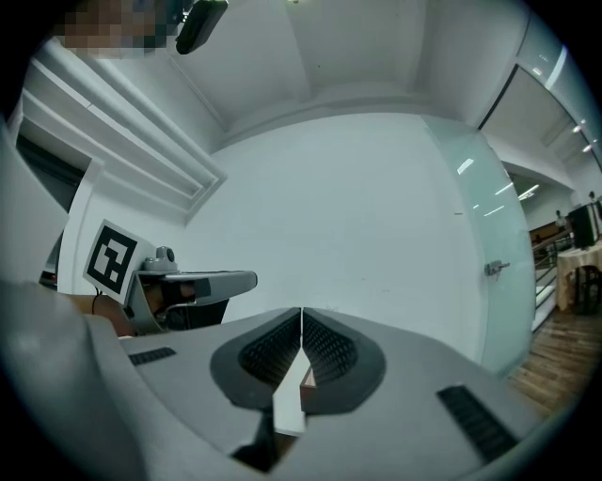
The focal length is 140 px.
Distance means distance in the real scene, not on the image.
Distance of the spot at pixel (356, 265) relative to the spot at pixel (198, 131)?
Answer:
Estimated: 198.3 centimetres.
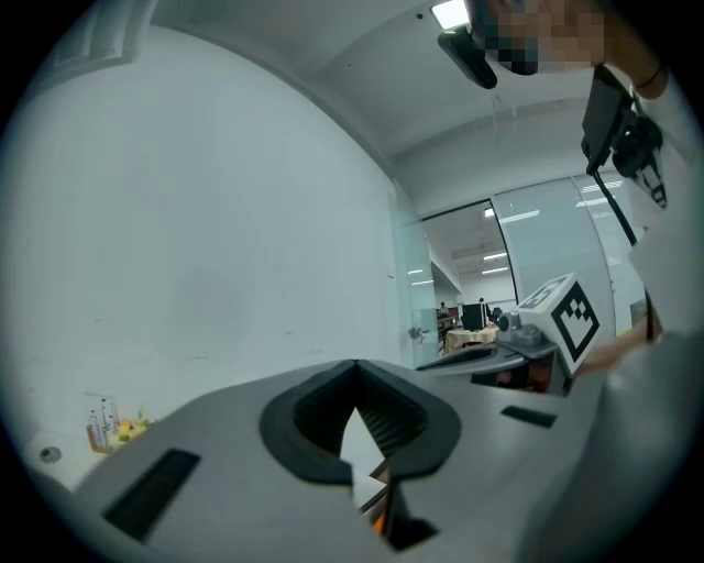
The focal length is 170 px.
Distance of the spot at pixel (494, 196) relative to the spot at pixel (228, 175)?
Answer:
Estimated: 222.7 centimetres.
